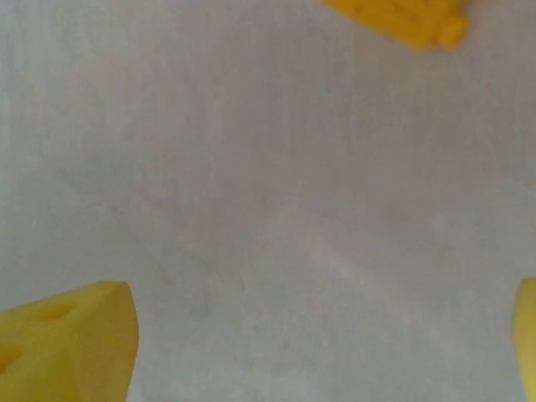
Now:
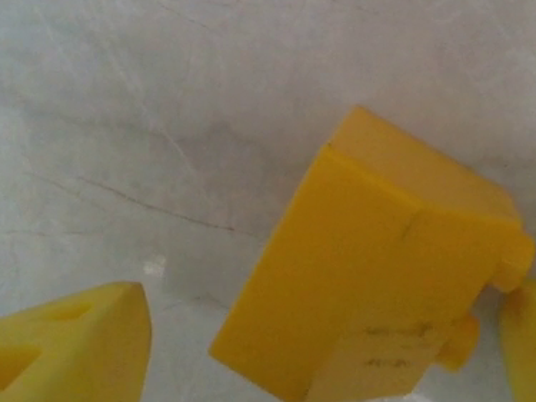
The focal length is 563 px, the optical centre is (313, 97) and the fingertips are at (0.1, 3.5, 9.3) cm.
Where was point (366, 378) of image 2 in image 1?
[394, 19]
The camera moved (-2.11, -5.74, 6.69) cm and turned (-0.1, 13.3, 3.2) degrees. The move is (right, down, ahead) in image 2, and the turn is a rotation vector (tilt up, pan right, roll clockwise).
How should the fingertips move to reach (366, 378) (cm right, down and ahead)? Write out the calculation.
In image 1: (394, 19)
Lens distortion: small
Corrected for the turn = (394, 19) rotated by (0.1, -13.3, -3.2) degrees = (258, 18)
Shift in y = 18 - 378 = -360 px
Pixels from centre = 18 - 97 = -79 px
Depth = (focal length · move down - pixels from centre · move ahead) / shift = (563 · (-5.74) - (-79) · 6.69) / (-360) = (-3231.62 - (-528.51)) / (-360) = -2703.11 / (-360) = 7.5 cm
Right of the camera = (x - centre x) · depth / focal length = (366 - 313) · 7.5 / 563 = 0.7 cm
Down from the camera = (y - centre y) · depth / focal length = (378 - 97) · 7.5 / 563 = 3.7 cm
Offset = (right, down, depth) - fingertips = (0.7, 3.7, 7.5) - (0.1, 3.5, 9.3) = (0.6, 0.2, -1.8) cm
Between the fingers? yes
